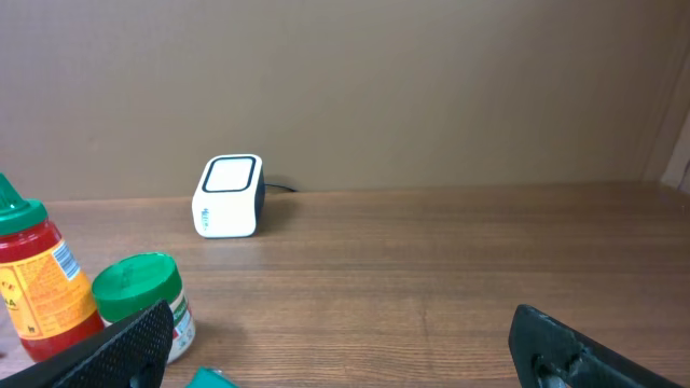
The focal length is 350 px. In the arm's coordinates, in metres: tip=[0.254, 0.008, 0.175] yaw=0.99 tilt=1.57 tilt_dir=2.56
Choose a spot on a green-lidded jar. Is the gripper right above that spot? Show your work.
Green-lidded jar: at (140, 280)
Going straight down, the gripper lands: below the image
Offset right in the image ≈ -0.173 m
Offset up in the image ≈ 0.159 m
Image right, in the arm's axes = (cos(yaw), sin(yaw)) = (cos(0.99), sin(0.99)) = (0.549, 0.836)
Image up, in the arm's axes = (-sin(yaw), cos(yaw)) = (-0.836, 0.549)
Move = offset right * image right + offset up * image up = -0.173 * (0.549, 0.836) + 0.159 * (-0.836, 0.549) = (-0.228, -0.057) m
Target = tip + move = (0.254, 0.008) + (-0.228, -0.057) = (0.026, -0.049) m
Distance to move = sqrt((-0.228)^2 + (-0.057)^2) = 0.235 m
Lined up (within 0.02 m)? 0.235 >= 0.02, so no
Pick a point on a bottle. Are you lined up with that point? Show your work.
Bottle: at (44, 280)
Going straight down, the gripper lands: below the image
Offset right in the image ≈ -0.238 m
Offset up in the image ≈ 0.144 m
Image right, in the arm's axes = (cos(yaw), sin(yaw)) = (cos(0.99), sin(0.99)) = (0.549, 0.836)
Image up, in the arm's axes = (-sin(yaw), cos(yaw)) = (-0.836, 0.549)
Move = offset right * image right + offset up * image up = -0.238 * (0.549, 0.836) + 0.144 * (-0.836, 0.549) = (-0.251, -0.120) m
Target = tip + move = (0.254, 0.008) + (-0.251, -0.120) = (0.003, -0.112) m
Distance to move = sqrt((-0.251)^2 + (-0.120)^2) = 0.278 m
Lined up (within 0.02 m)? 0.278 >= 0.02, so no
